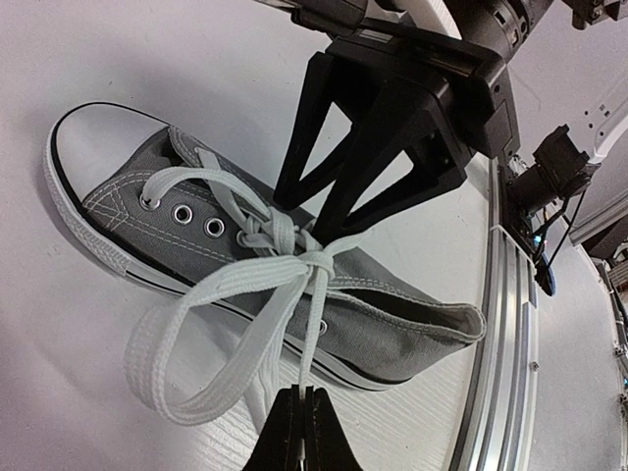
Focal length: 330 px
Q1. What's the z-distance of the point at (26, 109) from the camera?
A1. Roughly 0.163 meters.

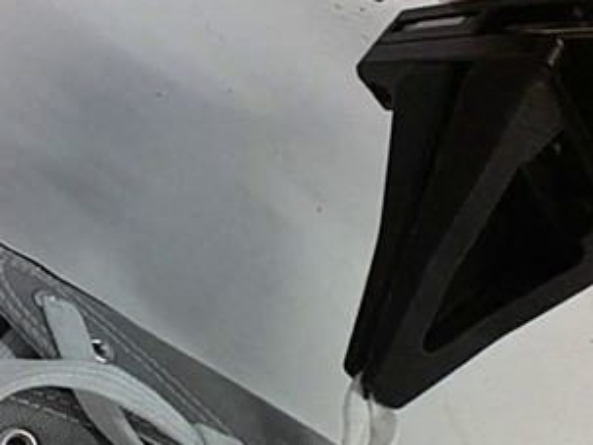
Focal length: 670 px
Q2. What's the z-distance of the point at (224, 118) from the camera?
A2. Roughly 0.311 meters.

